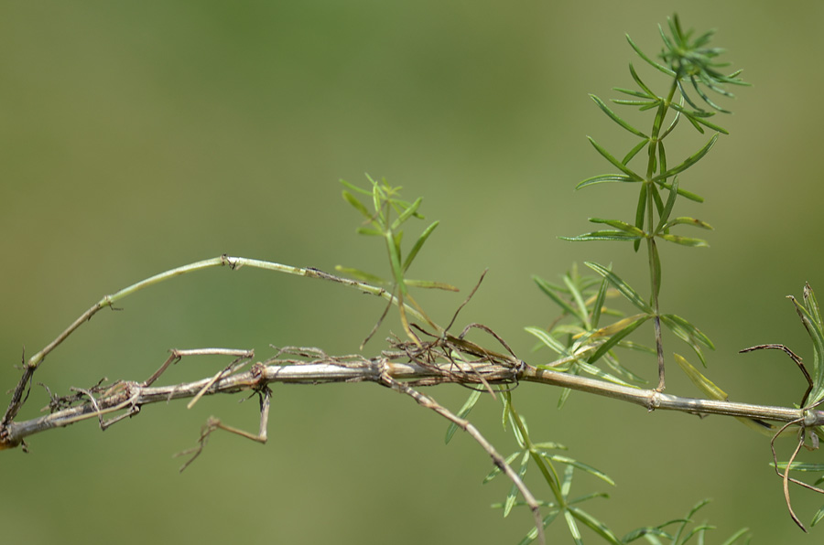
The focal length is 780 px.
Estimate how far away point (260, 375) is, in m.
0.09
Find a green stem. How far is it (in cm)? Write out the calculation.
Pixel: (165, 277)
Opposite edges: (29, 357), (388, 292)
Span in pixels = √((388 − 29)² + (357 − 292)²) = 365 px
Physical span ≈ 4.3 cm
Depth = focal length × physical span ÷ span in pixels = 780 × 4.3 ÷ 365 = 9.2 cm
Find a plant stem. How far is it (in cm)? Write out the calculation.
Pixel: (652, 224)
Opposite edges: (657, 389), (677, 76)
Span in pixels = √((677 − 657)² + (389 − 76)²) = 314 px
Physical span ≈ 3.7 cm
Depth = focal length × physical span ÷ span in pixels = 780 × 3.7 ÷ 314 = 9.2 cm
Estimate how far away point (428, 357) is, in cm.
9.2
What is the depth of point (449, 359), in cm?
9.0
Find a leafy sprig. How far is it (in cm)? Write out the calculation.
Pixel: (659, 177)
Opposite edges: (659, 389), (676, 16)
Span in pixels = √((676 − 659)² + (389 − 16)²) = 373 px
Physical span ≈ 4.4 cm
Depth = focal length × physical span ÷ span in pixels = 780 × 4.4 ÷ 373 = 9.2 cm
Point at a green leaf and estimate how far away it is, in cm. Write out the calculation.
Pixel: (602, 236)
Opposite edges: (558, 238), (642, 237)
Span in pixels = √((642 − 558)² + (238 − 237)²) = 84 px
Physical span ≈ 1.0 cm
Depth = focal length × physical span ÷ span in pixels = 780 × 1.0 ÷ 84 = 9.3 cm
